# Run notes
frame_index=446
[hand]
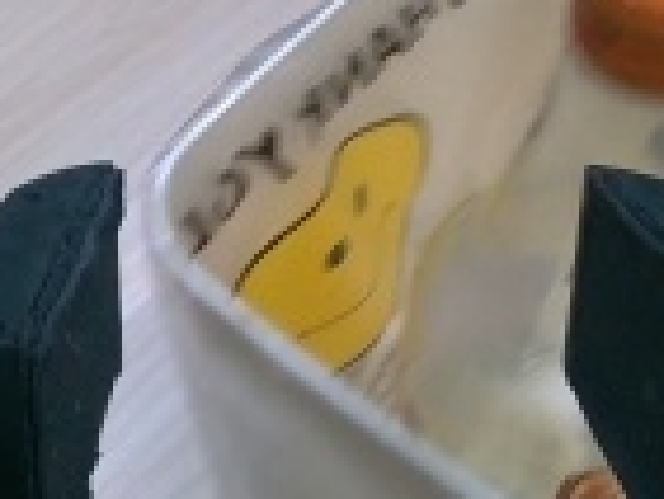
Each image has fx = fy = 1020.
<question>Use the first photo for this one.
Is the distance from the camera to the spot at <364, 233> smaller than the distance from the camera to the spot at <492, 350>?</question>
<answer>no</answer>
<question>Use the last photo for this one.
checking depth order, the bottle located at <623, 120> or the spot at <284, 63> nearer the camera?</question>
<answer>It's the bottle located at <623, 120>.</answer>
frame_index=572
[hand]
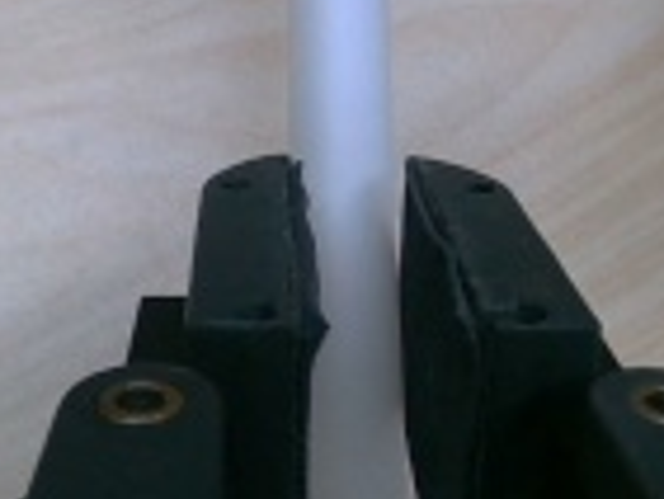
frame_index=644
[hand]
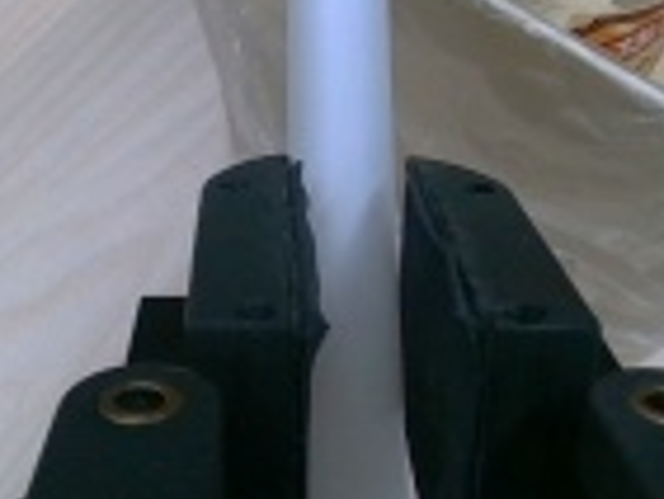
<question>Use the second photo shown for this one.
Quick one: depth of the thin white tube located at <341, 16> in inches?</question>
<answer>It's roughly 4.9 inches from the lens.</answer>
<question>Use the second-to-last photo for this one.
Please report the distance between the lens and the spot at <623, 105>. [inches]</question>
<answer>Looks like 6.9 inches.</answer>
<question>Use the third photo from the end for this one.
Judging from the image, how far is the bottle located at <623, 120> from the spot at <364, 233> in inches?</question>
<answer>Close to 5.3 inches.</answer>
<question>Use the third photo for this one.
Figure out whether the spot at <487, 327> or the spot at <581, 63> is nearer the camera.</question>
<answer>Going with the spot at <487, 327>.</answer>
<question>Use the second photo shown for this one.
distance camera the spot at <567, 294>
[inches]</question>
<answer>Estimated at 3.3 inches.</answer>
